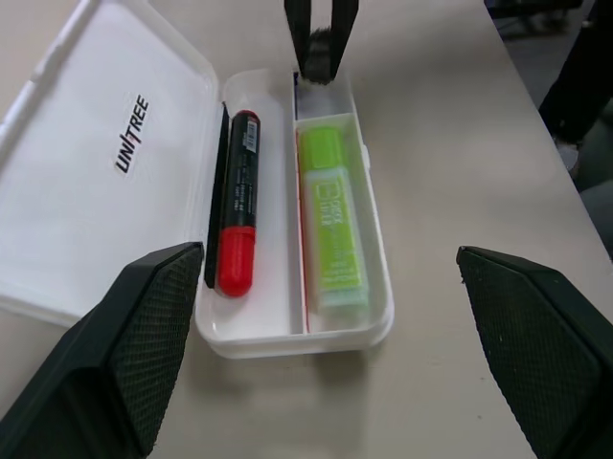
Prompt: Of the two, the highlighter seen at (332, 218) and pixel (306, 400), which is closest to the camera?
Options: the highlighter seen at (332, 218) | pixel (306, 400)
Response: pixel (306, 400)

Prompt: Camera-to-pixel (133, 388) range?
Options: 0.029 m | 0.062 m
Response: 0.062 m

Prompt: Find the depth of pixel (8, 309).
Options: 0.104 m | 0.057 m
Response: 0.104 m

